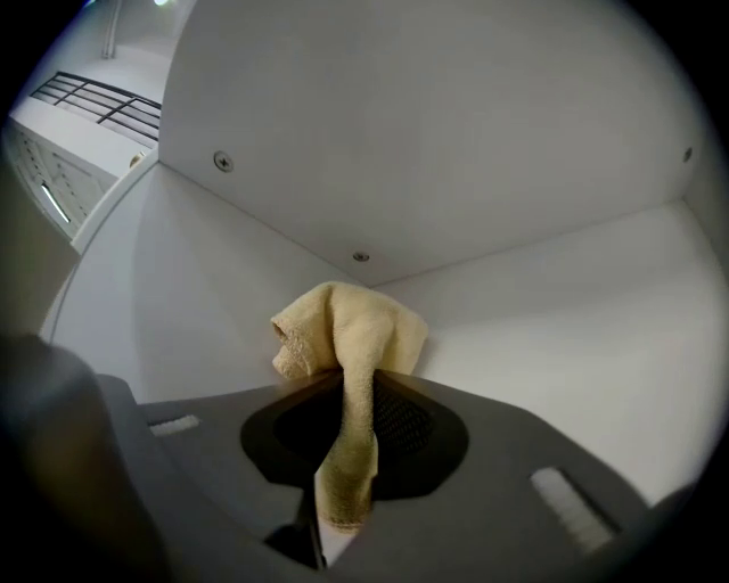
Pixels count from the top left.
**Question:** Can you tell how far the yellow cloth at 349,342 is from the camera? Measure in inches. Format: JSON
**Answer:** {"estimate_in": 3.9}

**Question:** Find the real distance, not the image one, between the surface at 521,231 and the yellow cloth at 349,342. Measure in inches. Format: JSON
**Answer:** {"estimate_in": 5.8}

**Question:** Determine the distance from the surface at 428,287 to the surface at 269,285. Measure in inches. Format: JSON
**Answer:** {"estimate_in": 5.5}

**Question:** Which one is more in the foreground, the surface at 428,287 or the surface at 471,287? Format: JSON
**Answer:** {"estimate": "surface at 471,287"}

